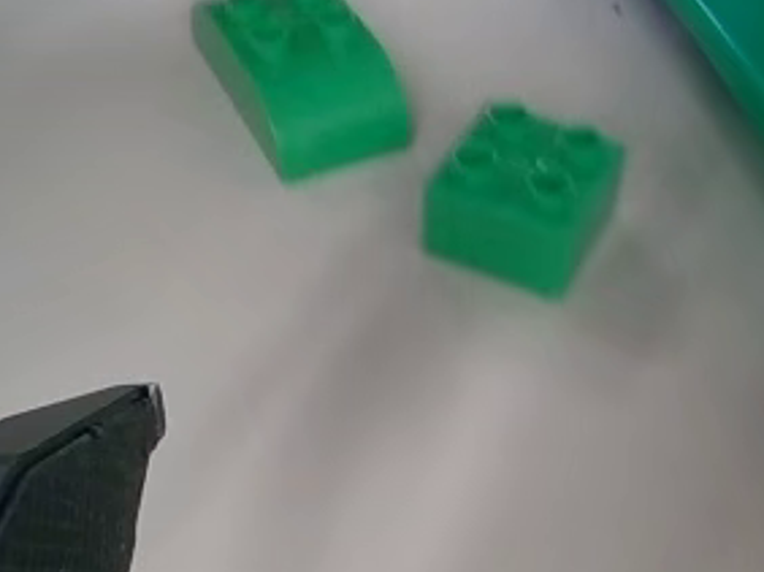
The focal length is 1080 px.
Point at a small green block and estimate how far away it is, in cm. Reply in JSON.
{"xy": [521, 201], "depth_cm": 21.3}
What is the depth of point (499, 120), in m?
0.224
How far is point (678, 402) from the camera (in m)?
0.203
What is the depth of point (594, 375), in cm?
20.8
